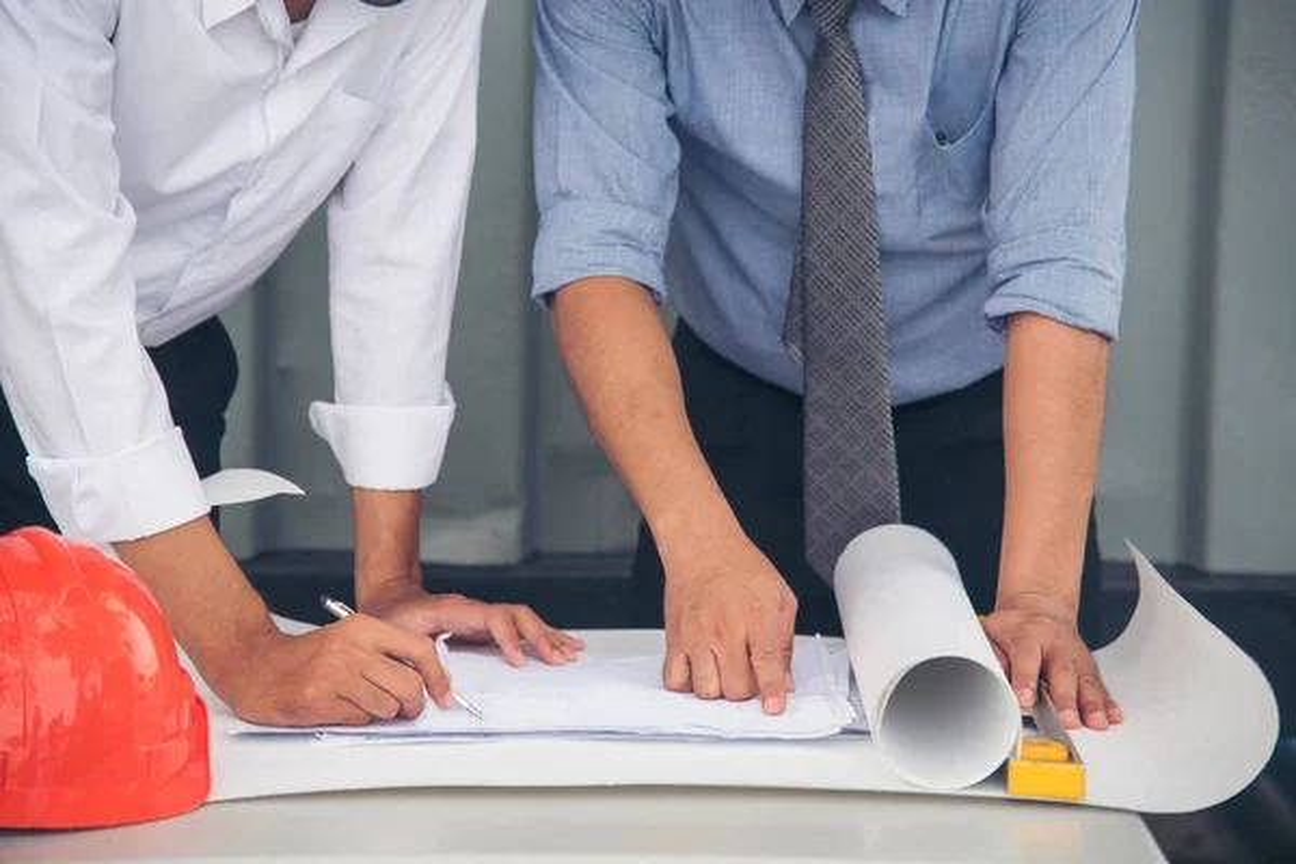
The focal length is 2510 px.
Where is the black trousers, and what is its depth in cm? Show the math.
Pixel: (776, 500)
Endpoints: (703, 452), (1091, 525)
Size in the image = √((1091 - 703)² + (525 - 452)²) = 395 px
True size ≈ 34.6 cm
Distance from the camera = focal length · true size / size in the image = 2510 · 34.6 / 395 = 219.9 cm
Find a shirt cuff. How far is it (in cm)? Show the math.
Pixel: (124, 491)
Endpoints: (46, 500), (201, 482)
Size in the image = √((201 - 46)² + (500 - 482)²) = 156 px
True size ≈ 10.6 cm
Distance from the camera = focal length · true size / size in the image = 2510 · 10.6 / 156 = 170.6 cm
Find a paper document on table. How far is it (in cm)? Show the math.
Pixel: (612, 703)
Endpoints: (236, 729), (845, 694)
Size in the image = √((845 - 236)² + (729 - 694)²) = 610 px
True size ≈ 39.8 cm
Distance from the camera = focal length · true size / size in the image = 2510 · 39.8 / 610 = 163.8 cm
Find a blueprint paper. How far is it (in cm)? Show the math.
Pixel: (1124, 763)
Endpoints: (217, 763), (1271, 703)
Size in the image = √((1271 - 217)² + (763 - 703)²) = 1056 px
True size ≈ 65.7 cm
Distance from the camera = focal length · true size / size in the image = 2510 · 65.7 / 1056 = 156.2 cm
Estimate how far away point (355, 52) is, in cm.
185.7
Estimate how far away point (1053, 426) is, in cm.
184.9
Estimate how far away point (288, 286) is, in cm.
272.7
